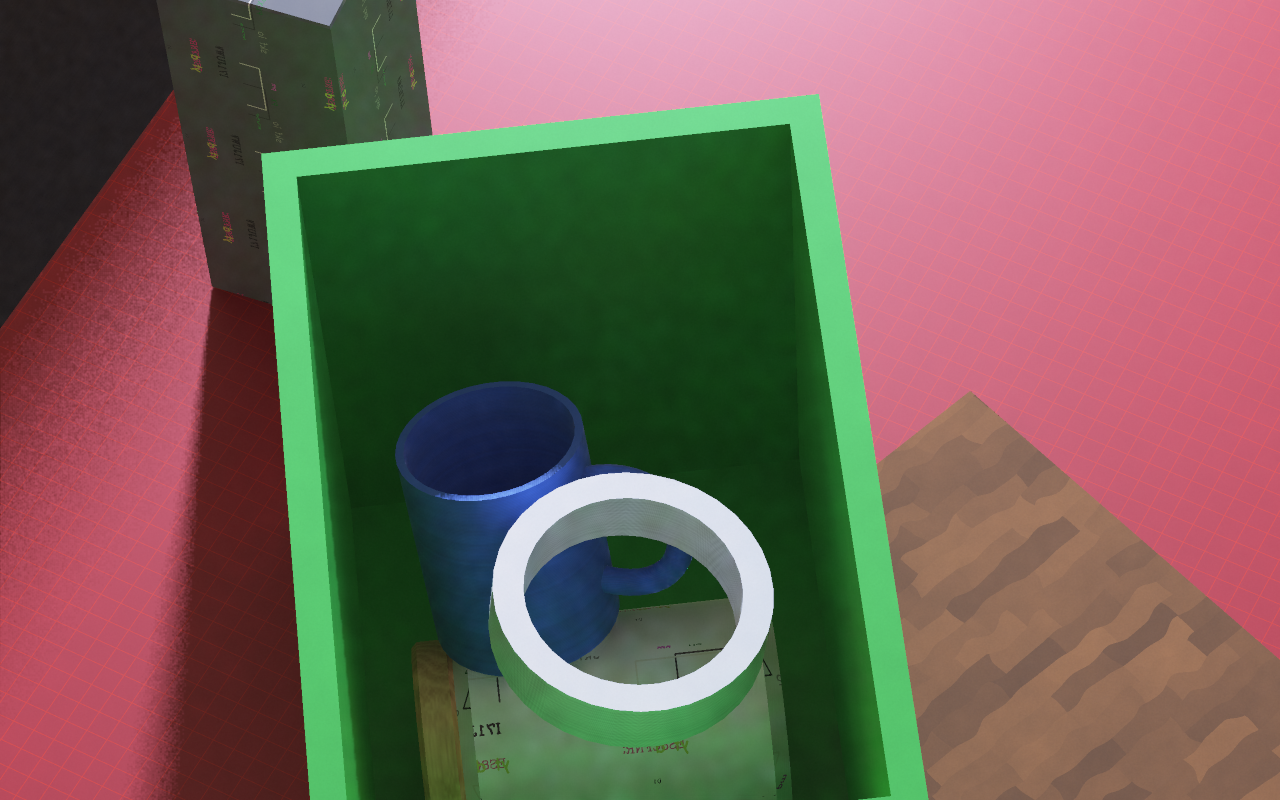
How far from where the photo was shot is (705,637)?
5.976ft

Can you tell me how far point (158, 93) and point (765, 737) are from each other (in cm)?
81.1

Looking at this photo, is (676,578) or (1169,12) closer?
(676,578)

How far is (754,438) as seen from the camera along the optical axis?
195.2cm

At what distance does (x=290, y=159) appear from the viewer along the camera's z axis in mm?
1788

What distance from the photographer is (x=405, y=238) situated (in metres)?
1.821

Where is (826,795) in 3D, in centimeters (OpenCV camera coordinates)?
(7.0, 14.8, 188.3)

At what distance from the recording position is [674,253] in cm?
184.6

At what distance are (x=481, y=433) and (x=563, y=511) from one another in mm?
86

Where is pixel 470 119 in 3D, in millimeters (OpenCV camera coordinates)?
(-70, -116, 2072)

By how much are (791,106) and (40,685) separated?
38.1cm

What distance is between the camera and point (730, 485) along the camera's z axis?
1.962 m

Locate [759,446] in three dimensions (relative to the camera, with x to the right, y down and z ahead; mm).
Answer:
(47, 18, 1957)

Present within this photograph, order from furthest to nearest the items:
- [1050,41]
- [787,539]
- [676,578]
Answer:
[1050,41], [787,539], [676,578]

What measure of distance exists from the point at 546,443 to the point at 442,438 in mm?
38

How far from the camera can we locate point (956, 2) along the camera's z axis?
6.876 feet

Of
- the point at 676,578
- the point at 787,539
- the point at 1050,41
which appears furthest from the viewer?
the point at 1050,41

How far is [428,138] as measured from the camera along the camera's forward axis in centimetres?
179.1

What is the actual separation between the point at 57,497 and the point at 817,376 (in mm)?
351

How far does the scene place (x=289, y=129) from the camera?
6.278 ft

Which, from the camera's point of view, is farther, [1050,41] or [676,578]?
[1050,41]

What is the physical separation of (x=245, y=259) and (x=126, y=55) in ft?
1.590
